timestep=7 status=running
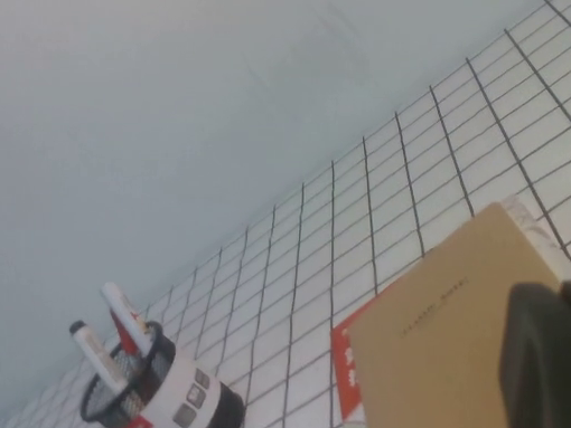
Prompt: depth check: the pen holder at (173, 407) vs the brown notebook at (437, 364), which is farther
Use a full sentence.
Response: Comparing the pen holder at (173, 407) with the brown notebook at (437, 364), the object at greater depth is the pen holder.

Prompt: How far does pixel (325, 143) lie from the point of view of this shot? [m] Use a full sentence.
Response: In this image, the depth of pixel (325, 143) is roughly 0.815 metres.

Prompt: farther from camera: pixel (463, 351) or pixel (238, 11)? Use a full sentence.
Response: In this photo, of pixel (463, 351) and pixel (238, 11), the more distant one is pixel (238, 11).

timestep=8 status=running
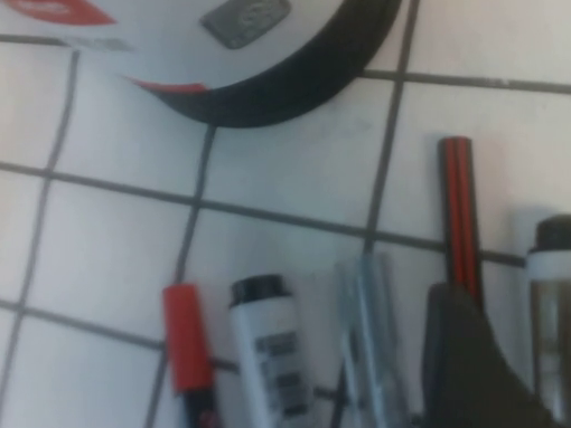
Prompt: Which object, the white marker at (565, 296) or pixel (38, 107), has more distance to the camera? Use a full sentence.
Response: Between the white marker at (565, 296) and pixel (38, 107), the greater distance from the camera belongs to pixel (38, 107).

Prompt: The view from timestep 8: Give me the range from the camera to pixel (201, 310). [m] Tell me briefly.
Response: The camera sees pixel (201, 310) at a depth of 0.181 metres.

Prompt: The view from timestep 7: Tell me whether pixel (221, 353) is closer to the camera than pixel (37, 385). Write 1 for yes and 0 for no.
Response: 1

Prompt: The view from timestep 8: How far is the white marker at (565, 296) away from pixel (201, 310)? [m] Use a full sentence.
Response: The distance from the white marker at (565, 296) to pixel (201, 310) is 0.090 metres.

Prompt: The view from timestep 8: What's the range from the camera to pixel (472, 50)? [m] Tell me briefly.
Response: The scene depth at pixel (472, 50) is 0.169 metres.

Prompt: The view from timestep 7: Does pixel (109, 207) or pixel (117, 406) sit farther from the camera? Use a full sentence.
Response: Between pixel (109, 207) and pixel (117, 406), the one lying at greater depth is pixel (109, 207).

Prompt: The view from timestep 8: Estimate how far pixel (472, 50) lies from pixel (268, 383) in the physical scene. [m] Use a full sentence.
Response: The real-world distance between pixel (268, 383) and pixel (472, 50) is approximately 0.096 metres.

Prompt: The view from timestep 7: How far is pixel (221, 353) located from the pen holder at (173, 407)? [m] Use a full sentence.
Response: The 3D distance between pixel (221, 353) and the pen holder at (173, 407) comes to 0.158 metres.

